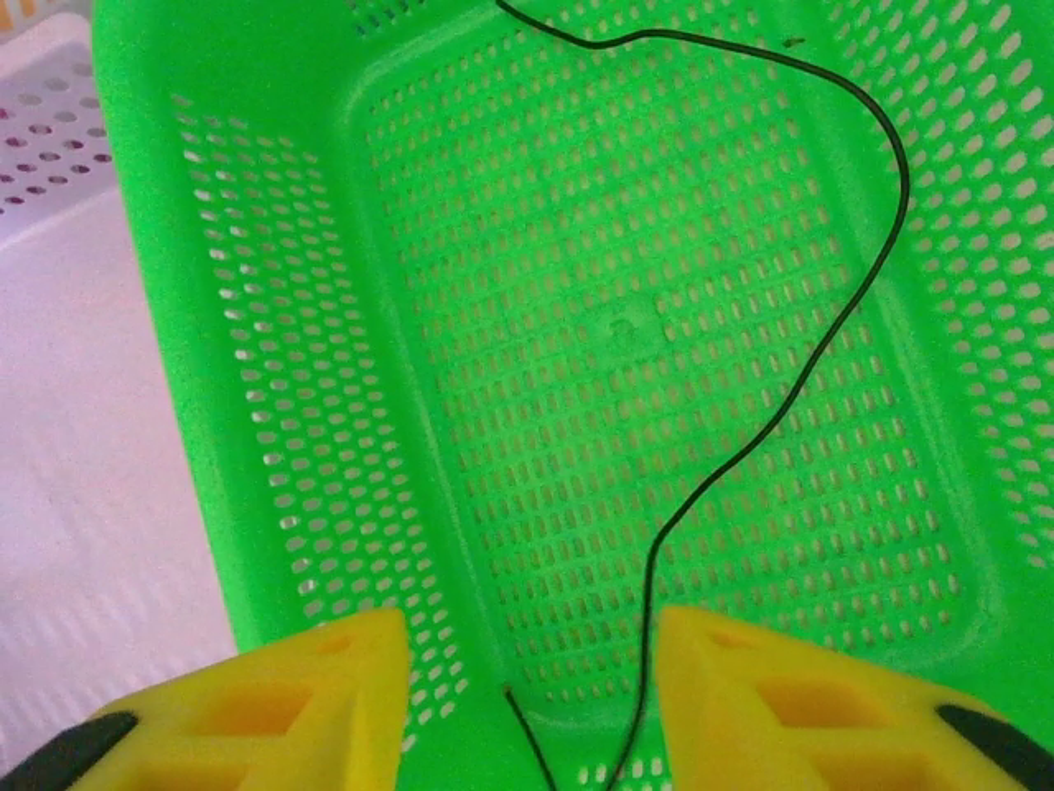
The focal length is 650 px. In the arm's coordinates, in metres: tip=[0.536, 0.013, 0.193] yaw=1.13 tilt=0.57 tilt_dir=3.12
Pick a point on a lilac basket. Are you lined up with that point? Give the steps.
Lilac basket: at (83, 414)
Going straight down, the gripper lands at: (635, 508)
Offset right in the image ≈ -0.285 m
Offset up in the image ≈ 0.041 m
Image right, in the arm's axes = (cos(yaw), sin(yaw)) = (cos(1.13), sin(1.13)) = (0.427, 0.904)
Image up, in the arm's axes = (-sin(yaw), cos(yaw)) = (-0.904, 0.427)
Move = offset right × image right + offset up × image up = -0.285 × (0.427, 0.904) + 0.041 × (-0.904, 0.427) = (-0.159, -0.240) m
New position = tip + move = (0.536, 0.013) + (-0.159, -0.240) = (0.377, -0.227) m
Length of the move = √((-0.159)² + (-0.240)²) = 0.288 m
Lined up (within 0.02 m)? 0.288 ≥ 0.02, so no
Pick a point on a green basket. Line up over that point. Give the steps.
Green basket: at (247, 330)
Going straight down, the gripper lands at: (635, 508)
Offset right in the image ≈ -0.123 m
Offset up in the image ≈ 0.066 m
Image right, in the arm's axes = (cos(yaw), sin(yaw)) = (cos(1.13), sin(1.13)) = (0.427, 0.904)
Image up, in the arm's axes = (-sin(yaw), cos(yaw)) = (-0.904, 0.427)
Move = offset right × image right + offset up × image up = -0.123 × (0.427, 0.904) + 0.066 × (-0.904, 0.427) = (-0.112, -0.083) m
New position = tip + move = (0.536, 0.013) + (-0.112, -0.083) = (0.424, -0.070) m
Length of the move = √((-0.112)² + (-0.083)²) = 0.139 m
Lined up to begin with (within 0.02 m)? 0.139 ≥ 0.02, so no
